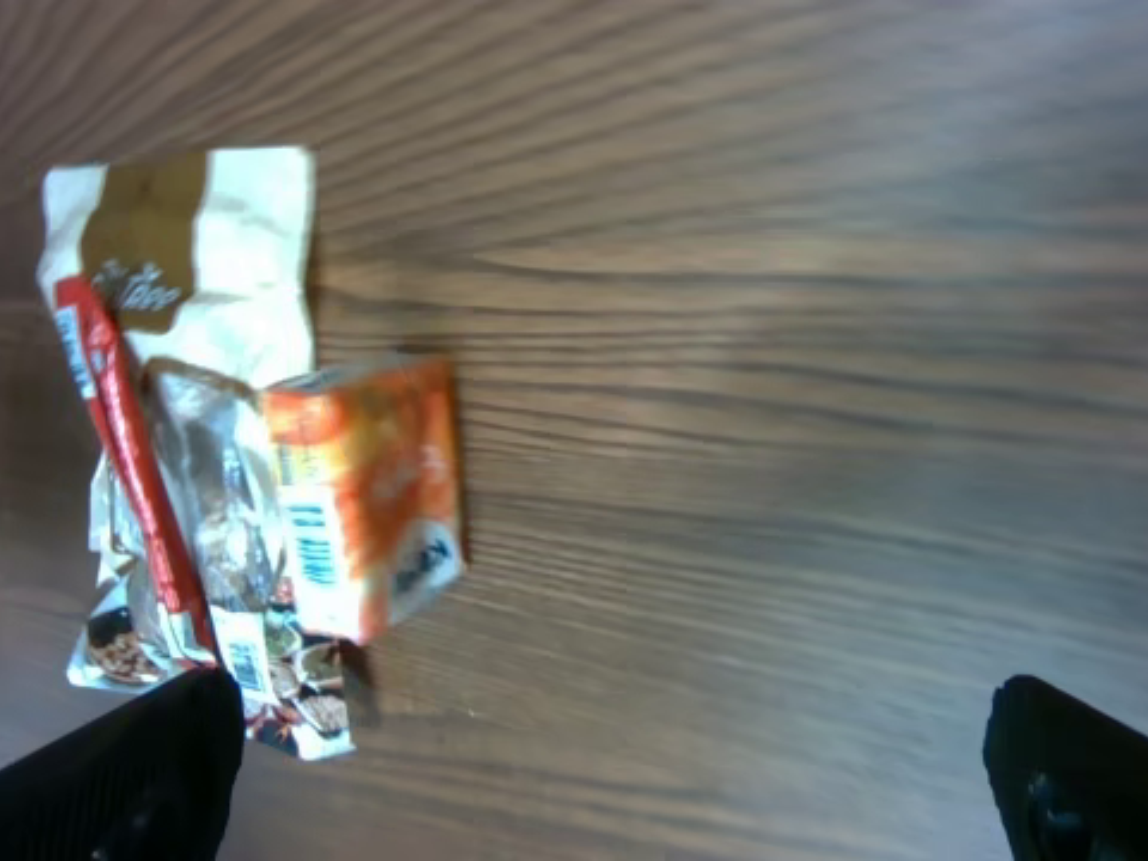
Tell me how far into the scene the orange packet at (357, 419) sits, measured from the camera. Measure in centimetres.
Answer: It's 20.4 centimetres away.
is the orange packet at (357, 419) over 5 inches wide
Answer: no
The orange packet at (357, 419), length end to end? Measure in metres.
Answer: Best guess, 0.075 metres.
